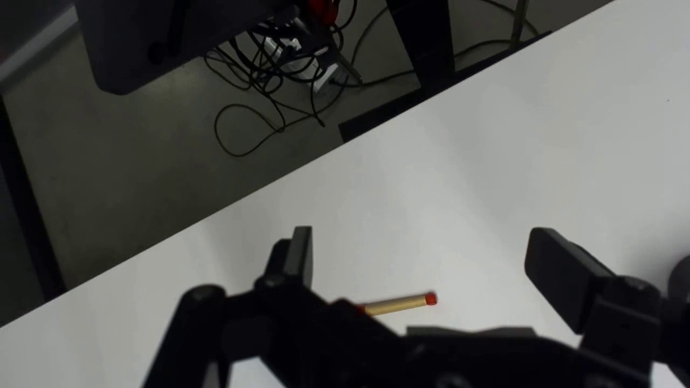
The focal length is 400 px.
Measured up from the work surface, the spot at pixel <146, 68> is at 182 mm.
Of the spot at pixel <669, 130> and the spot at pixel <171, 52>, the spot at pixel <171, 52> is higher.
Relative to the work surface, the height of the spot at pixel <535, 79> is 0 mm.
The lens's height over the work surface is 477 mm.
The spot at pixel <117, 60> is 184 mm above the work surface.
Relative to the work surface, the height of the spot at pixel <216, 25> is 175 mm.
